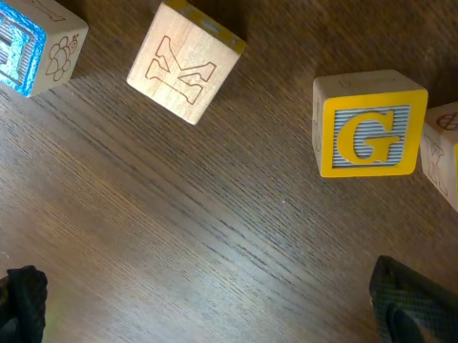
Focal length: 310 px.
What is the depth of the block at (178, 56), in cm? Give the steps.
Real size: about 3.0 cm
Endpoints: (146, 36), (221, 84)
Size in pixels = sqrt((221 - 146)^2 + (84 - 36)^2) = 89 px
Distance = focal length * real size / size in pixels = 310 * 3.0 / 89 = 10.4 cm
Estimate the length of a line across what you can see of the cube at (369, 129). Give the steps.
Real size: about 4.0 cm
Endpoints: (369, 71), (369, 175)
Size in pixels = 175 - 71 = 104 px
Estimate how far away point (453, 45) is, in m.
0.11
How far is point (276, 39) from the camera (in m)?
0.12
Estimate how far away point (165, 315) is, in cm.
22.5
